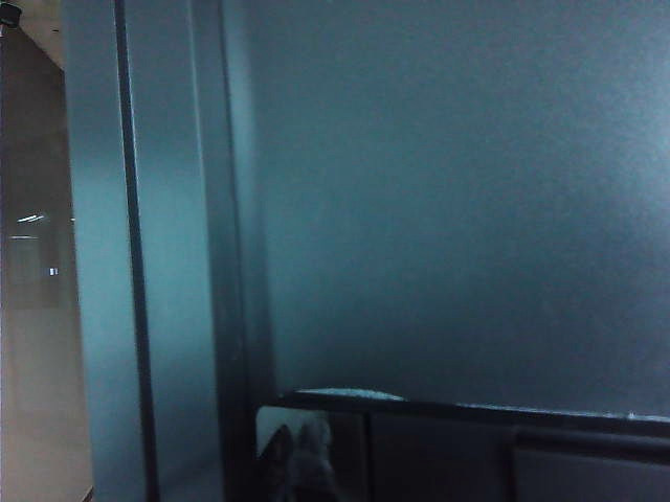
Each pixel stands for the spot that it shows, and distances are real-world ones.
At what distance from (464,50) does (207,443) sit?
103 millimetres

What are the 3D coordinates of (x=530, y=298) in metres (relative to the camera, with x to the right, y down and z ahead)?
(0.037, 0.010, 0.093)

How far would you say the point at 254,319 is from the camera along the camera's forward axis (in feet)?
0.380

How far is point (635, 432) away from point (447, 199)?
5.3cm

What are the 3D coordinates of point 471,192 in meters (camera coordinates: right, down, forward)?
(0.027, -0.012, 0.098)

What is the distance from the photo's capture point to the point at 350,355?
0.107m

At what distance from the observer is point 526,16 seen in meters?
0.092

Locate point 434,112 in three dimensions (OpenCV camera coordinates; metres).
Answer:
(0.020, -0.029, 0.100)

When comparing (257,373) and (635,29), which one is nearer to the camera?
(635,29)

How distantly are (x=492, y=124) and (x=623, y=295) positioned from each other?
0.133ft

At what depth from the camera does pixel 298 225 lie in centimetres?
11.2

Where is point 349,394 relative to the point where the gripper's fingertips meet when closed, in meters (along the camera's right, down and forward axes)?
(0.011, -0.005, 0.010)

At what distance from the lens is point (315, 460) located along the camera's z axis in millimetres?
83

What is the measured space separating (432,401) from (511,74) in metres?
0.068

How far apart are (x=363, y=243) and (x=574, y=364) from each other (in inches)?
1.89

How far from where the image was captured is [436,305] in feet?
0.329

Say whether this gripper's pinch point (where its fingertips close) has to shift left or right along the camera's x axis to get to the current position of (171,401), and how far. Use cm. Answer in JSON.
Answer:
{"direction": "left", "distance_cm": 3.1}

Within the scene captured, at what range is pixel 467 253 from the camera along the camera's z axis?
98 mm

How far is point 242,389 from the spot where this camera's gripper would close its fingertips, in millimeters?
24

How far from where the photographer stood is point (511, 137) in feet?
0.311

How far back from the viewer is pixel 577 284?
9.0 cm

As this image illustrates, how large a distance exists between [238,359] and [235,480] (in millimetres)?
27
